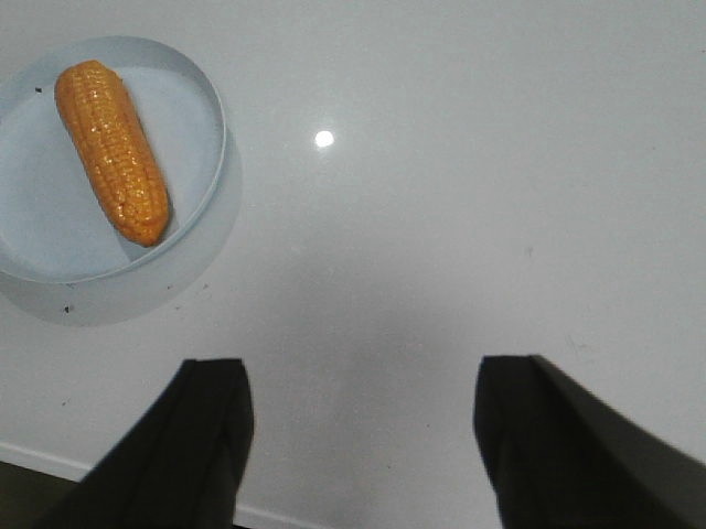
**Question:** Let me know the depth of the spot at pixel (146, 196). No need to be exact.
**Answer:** 33 centimeters

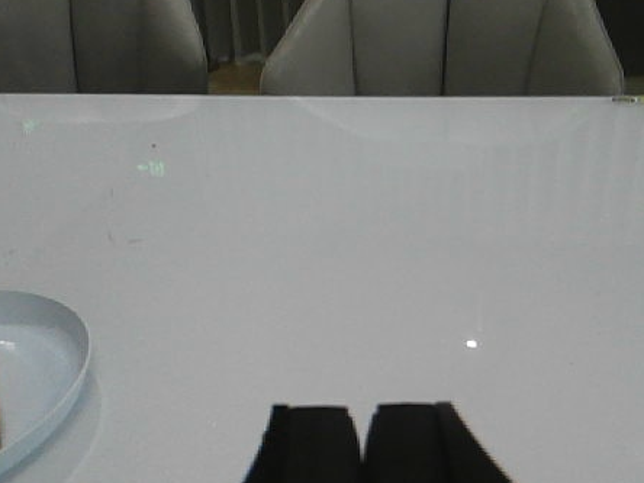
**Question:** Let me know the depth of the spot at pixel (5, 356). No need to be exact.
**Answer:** 44 centimeters

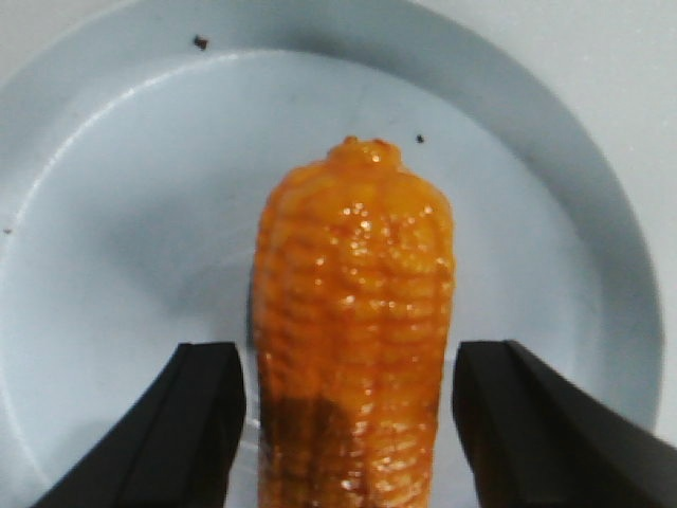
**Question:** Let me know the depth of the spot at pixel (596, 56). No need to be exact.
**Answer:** 14 centimeters

